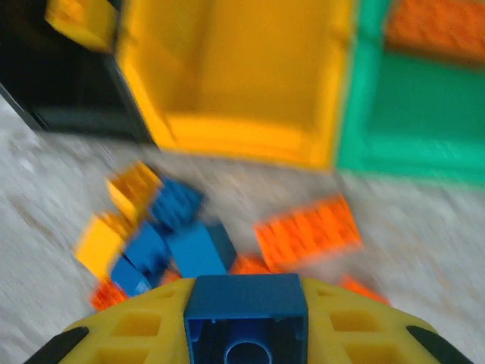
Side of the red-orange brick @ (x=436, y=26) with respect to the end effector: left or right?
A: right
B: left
A
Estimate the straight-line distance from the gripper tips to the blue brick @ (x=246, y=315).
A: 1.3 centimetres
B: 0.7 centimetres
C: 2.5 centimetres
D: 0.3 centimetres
C
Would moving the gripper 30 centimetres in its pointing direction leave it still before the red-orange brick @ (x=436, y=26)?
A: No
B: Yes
A
